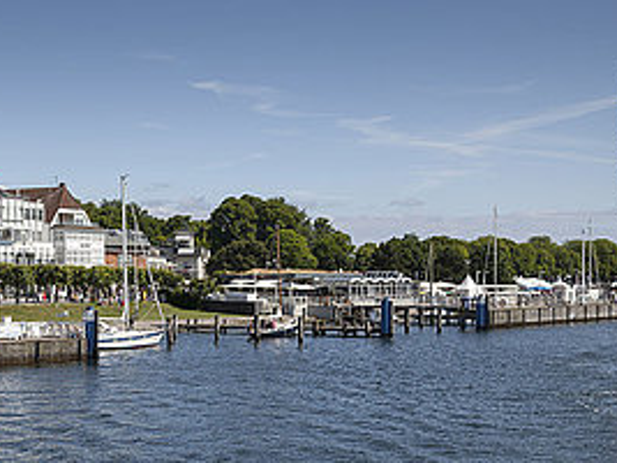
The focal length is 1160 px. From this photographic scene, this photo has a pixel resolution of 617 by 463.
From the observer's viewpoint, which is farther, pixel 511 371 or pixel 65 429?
pixel 511 371

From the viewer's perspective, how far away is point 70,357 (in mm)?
75303

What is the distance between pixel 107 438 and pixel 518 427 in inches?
727

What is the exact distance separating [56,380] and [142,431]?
17.3 metres

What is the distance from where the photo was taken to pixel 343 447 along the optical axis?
47.1m

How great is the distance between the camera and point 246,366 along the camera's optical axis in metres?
76.0

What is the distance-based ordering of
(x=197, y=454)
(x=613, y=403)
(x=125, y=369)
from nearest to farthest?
(x=197, y=454) < (x=613, y=403) < (x=125, y=369)

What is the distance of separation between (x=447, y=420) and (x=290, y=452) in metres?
11.3

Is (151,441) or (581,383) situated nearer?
(151,441)

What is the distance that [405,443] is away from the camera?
48.4 meters

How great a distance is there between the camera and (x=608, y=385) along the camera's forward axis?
69.1m

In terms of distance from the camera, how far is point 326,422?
5345cm

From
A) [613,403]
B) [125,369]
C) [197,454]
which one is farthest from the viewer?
[125,369]

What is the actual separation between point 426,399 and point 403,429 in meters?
10.2

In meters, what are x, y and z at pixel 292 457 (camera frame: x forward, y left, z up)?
(45.13, 0.64, -8.72)

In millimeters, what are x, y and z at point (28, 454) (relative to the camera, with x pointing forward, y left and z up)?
(43676, 10711, -8599)

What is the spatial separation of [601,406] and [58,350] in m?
34.1

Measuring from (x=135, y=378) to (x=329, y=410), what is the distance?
1517 centimetres

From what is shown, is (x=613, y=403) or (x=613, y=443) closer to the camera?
(x=613, y=443)

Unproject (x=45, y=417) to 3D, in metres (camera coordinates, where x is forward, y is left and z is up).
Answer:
(52.17, 12.03, -8.55)

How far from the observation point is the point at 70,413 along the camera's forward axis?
53608 mm

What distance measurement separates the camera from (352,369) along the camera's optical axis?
7598cm

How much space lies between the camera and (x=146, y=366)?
7391 centimetres
